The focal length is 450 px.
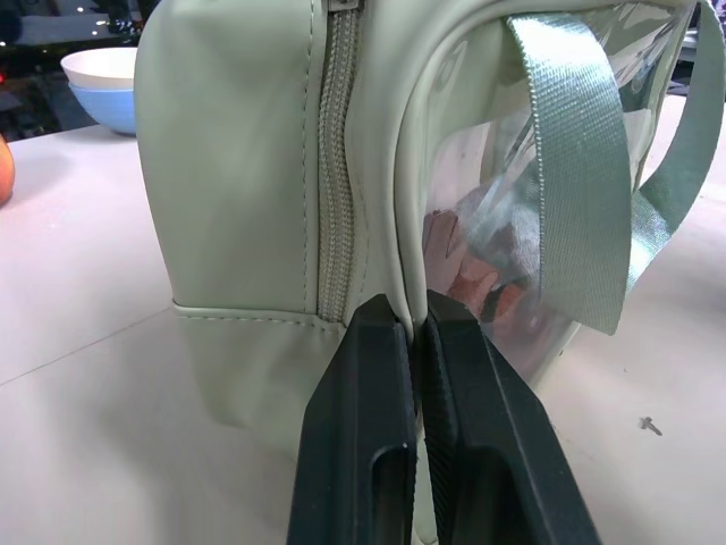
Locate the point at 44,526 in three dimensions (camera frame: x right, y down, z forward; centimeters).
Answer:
(-11.2, 8.7, 15.2)

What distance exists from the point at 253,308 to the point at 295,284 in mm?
16

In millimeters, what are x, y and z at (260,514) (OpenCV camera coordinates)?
(-36, 83, 152)

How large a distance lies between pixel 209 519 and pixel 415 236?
0.434ft

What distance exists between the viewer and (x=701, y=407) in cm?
19.3

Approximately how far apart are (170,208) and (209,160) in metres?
0.018

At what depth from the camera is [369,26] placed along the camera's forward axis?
0.082 metres

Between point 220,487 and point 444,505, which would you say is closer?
point 444,505

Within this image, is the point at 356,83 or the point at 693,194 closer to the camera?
the point at 356,83

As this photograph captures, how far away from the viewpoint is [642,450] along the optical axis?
0.176m

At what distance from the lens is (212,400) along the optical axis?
147mm

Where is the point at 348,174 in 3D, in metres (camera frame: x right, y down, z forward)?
(-0.004, -0.022, 0.098)

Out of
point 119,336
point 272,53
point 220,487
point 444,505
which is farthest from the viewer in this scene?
point 119,336

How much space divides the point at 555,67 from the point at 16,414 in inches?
9.35

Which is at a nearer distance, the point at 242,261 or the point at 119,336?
the point at 242,261

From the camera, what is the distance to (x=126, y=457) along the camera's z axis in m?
0.173

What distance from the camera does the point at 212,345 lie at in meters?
0.134

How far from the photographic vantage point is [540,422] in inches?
2.48

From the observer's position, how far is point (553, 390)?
0.202m

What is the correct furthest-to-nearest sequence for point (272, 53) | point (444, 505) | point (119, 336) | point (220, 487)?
point (119, 336)
point (220, 487)
point (272, 53)
point (444, 505)

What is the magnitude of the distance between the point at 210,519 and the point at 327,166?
12.9cm

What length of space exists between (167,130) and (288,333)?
6.1 cm

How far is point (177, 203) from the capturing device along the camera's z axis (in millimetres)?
116
